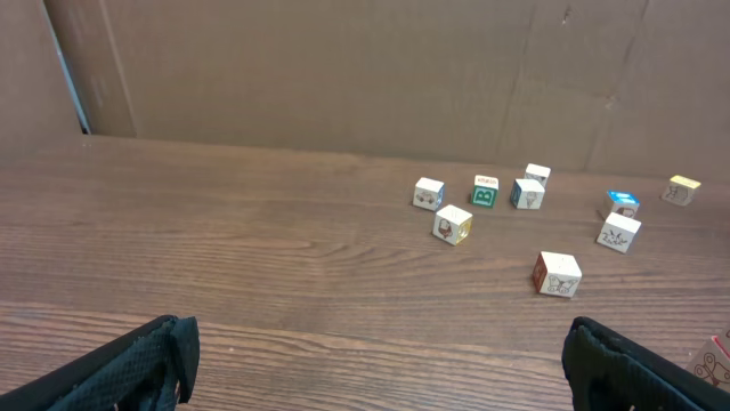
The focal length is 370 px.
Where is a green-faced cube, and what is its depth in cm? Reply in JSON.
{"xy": [485, 192], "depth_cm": 47.2}
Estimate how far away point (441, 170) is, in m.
0.577
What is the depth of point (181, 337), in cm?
9.5
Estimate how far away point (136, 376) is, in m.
0.079
